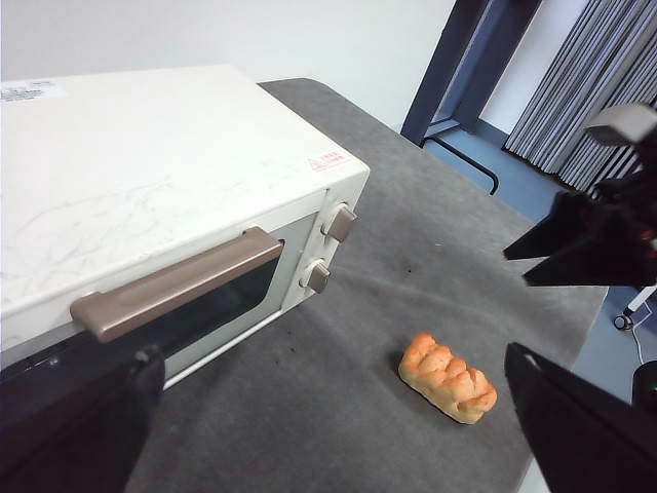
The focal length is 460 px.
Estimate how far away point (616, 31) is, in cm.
257.0
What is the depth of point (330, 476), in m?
0.416
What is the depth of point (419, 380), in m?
0.504
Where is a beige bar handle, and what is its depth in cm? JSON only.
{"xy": [110, 313], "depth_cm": 24.4}
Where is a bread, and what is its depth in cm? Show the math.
Pixel: (455, 387)
Endpoints: (431, 402), (462, 360)
Size in the image = √((462 − 431)² + (402 − 360)²) = 52 px
Physical size ≈ 5.7 cm
Distance = focal length × physical size / size in the image = 460 × 5.7 / 52 = 50.4 cm
